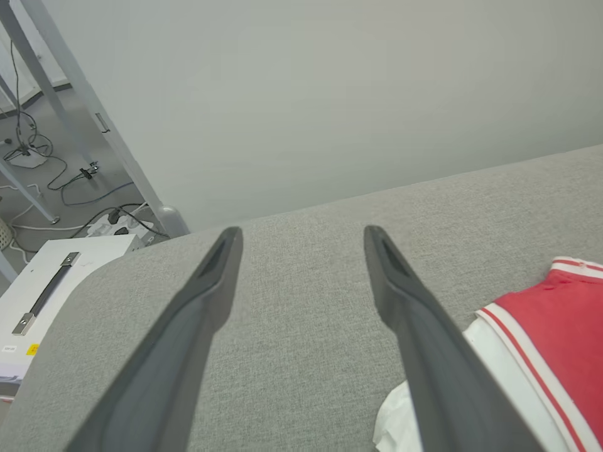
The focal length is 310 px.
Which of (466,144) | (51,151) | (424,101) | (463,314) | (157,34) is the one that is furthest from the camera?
(51,151)

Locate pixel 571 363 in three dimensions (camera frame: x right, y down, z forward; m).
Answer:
(0.179, 0.091, 0.204)

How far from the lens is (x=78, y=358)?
284mm

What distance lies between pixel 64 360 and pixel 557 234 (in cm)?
48.7

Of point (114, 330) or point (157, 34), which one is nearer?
point (114, 330)

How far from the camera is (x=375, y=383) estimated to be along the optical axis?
0.727 ft

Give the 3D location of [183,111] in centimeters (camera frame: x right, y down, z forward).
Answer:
(-19.3, -18.7, 48.4)

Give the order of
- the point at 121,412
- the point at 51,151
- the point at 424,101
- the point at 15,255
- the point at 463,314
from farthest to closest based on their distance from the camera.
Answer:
the point at 51,151 → the point at 15,255 → the point at 424,101 → the point at 463,314 → the point at 121,412

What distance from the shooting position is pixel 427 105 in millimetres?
518

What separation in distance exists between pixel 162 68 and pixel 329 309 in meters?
0.417

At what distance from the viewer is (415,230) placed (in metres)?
0.319

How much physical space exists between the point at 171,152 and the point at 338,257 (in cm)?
38.9

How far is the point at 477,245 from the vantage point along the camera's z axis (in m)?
0.292

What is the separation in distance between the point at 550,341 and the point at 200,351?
0.815 feet

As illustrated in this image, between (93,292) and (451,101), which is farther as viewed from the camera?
(451,101)

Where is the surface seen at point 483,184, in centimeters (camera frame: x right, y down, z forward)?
(21.7, -4.9, 36.9)

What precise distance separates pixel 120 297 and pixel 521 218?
0.428m

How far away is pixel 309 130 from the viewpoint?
529mm

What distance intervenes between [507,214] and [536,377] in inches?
6.61

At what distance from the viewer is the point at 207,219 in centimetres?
66.0

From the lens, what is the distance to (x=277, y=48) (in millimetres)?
430

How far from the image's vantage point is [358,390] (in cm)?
22.0

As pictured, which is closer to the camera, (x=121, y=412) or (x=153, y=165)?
(x=121, y=412)
